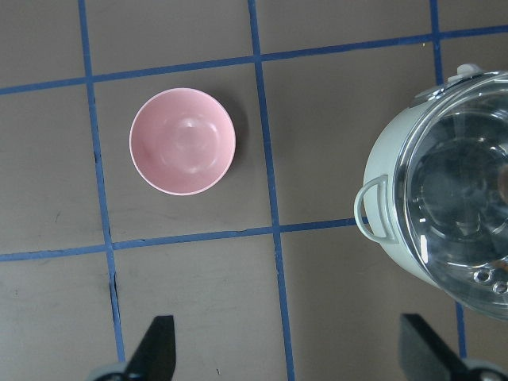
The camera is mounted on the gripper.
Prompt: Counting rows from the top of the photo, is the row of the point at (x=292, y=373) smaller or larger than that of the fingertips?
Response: Larger

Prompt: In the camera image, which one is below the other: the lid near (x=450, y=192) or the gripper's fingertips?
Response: The gripper's fingertips

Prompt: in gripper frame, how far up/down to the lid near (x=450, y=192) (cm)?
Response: Up by 2.6 cm

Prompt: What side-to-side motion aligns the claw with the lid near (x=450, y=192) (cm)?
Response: Right by 22.6 cm

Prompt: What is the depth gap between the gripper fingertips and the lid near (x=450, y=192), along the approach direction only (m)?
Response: 0.293 m

